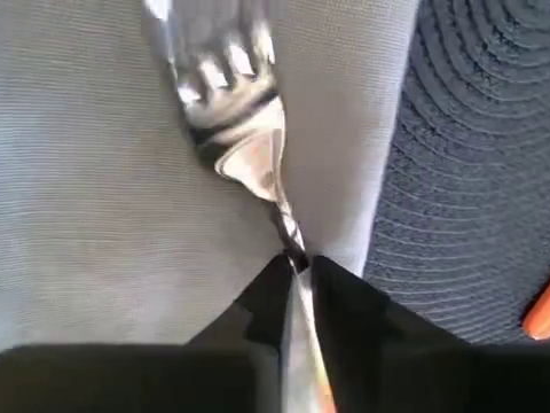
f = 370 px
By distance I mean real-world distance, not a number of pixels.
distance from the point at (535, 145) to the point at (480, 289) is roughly six centimetres
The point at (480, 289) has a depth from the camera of fifteen centimetres.
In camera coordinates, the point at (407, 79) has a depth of ten centimetres.
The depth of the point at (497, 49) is eleven centimetres.
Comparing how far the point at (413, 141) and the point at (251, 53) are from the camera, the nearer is the point at (251, 53).
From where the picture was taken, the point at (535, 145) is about thirteen centimetres away.
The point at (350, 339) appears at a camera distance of eight centimetres.
